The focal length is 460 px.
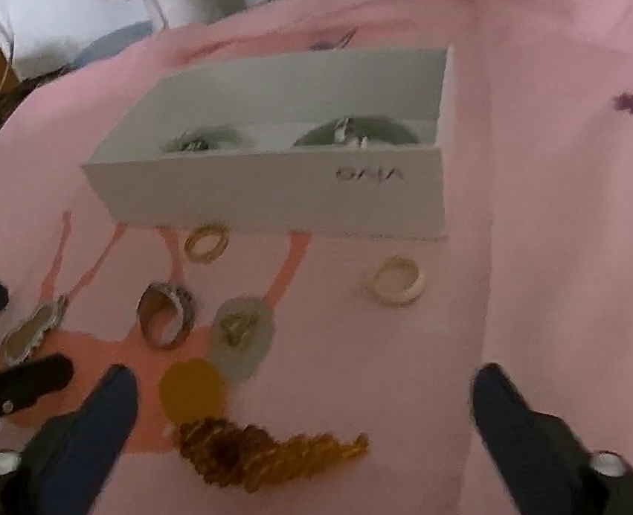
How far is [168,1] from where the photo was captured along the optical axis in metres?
0.366

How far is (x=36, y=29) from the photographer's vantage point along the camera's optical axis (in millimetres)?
532

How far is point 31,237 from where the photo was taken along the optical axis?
0.270 meters

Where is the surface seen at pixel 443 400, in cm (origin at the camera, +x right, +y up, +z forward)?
(4.2, -4.7, 14.1)

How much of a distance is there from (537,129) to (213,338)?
193mm

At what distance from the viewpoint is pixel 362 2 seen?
0.305m

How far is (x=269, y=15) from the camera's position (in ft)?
1.041

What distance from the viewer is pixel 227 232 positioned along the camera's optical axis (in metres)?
0.223

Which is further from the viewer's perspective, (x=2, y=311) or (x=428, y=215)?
(x=2, y=311)

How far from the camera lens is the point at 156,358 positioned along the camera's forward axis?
181mm

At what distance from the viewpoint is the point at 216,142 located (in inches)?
10.92

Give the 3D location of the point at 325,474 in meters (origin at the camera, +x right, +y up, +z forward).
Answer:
(0.003, -0.069, 0.134)

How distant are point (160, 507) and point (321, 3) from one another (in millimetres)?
331

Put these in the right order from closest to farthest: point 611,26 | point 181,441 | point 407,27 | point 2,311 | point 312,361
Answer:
point 181,441 → point 312,361 → point 2,311 → point 611,26 → point 407,27

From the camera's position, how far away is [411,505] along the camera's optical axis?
0.396 ft

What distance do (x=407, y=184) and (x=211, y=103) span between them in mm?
168

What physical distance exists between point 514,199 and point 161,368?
0.169 m

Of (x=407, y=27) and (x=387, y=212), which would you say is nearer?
(x=387, y=212)

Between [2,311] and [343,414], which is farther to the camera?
[2,311]

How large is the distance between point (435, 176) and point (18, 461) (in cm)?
15.5

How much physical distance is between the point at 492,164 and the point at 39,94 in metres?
0.446

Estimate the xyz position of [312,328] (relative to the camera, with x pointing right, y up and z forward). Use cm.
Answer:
(-0.2, -2.7, 17.4)

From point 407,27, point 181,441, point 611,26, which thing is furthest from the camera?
point 407,27
